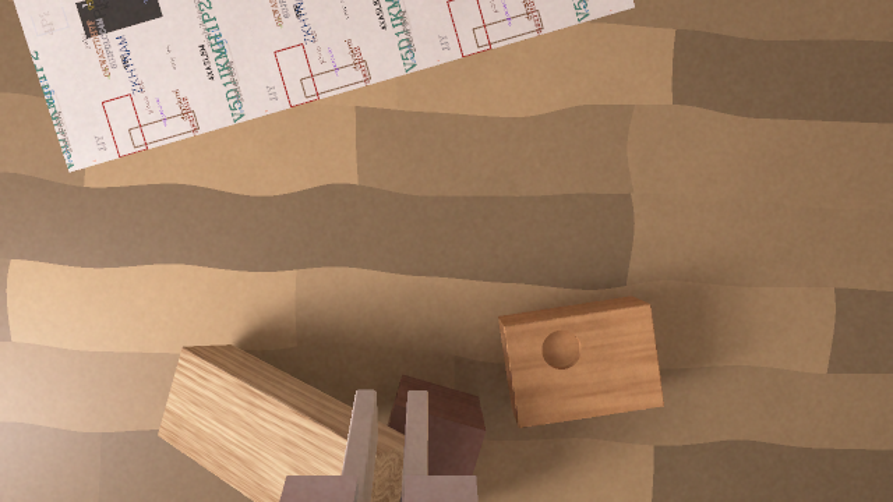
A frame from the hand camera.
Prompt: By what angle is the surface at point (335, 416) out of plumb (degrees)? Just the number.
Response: 0

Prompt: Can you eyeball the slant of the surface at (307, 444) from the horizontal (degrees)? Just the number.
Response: 31

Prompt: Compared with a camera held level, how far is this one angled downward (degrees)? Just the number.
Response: 87

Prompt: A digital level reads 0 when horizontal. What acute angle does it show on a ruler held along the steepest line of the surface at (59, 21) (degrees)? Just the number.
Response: 0

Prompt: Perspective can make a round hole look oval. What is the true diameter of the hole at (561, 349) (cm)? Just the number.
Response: 2

